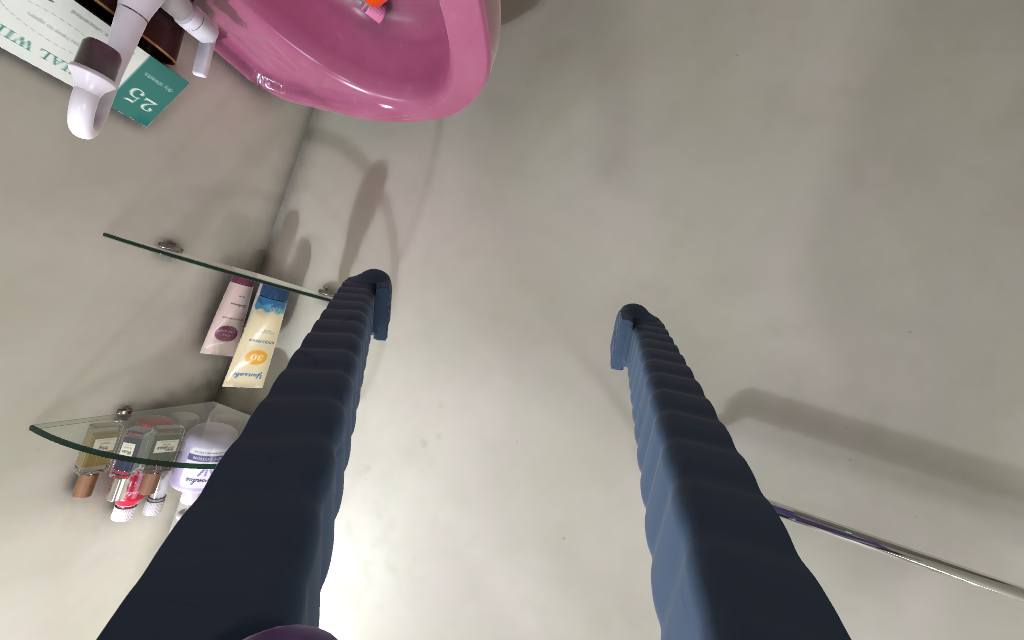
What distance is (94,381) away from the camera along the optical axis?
0.480 m

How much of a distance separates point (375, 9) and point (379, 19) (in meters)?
0.011

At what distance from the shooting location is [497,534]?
0.570 metres

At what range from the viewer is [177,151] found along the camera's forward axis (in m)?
0.495

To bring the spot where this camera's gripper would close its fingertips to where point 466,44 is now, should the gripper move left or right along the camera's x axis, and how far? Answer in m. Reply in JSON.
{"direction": "left", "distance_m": 0.037}

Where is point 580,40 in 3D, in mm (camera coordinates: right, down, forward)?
(111, -454, 624)

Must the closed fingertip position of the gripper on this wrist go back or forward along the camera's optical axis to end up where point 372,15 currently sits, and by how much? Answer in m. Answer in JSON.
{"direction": "forward", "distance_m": 0.168}

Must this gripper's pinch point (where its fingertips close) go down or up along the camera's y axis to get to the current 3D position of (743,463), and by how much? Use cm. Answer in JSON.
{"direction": "down", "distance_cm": 4.2}

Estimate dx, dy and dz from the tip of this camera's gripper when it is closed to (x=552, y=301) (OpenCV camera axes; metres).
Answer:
(0.069, -0.026, 0.288)

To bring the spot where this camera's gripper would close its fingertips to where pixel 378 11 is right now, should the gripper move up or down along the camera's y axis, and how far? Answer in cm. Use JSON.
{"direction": "up", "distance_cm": 37.3}

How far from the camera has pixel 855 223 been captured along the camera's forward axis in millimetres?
540

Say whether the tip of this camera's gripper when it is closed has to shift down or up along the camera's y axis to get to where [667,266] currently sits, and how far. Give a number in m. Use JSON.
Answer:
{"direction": "up", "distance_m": 0.077}

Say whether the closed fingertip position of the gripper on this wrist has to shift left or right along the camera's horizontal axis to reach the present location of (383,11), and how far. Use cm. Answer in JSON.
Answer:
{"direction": "left", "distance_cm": 15.1}

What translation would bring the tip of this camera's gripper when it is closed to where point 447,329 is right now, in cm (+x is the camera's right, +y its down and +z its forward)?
(-9.6, 1.8, 30.8)

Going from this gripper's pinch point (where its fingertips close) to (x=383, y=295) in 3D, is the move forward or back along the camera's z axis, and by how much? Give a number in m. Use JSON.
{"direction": "back", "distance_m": 0.046}

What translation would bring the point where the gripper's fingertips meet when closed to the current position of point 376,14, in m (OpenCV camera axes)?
(-0.159, -0.371, 0.167)

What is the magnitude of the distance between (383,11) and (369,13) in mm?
17

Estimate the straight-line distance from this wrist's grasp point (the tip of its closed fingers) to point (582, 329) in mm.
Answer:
300

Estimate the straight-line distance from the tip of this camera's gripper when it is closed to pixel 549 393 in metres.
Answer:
0.305

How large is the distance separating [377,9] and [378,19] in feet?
0.035
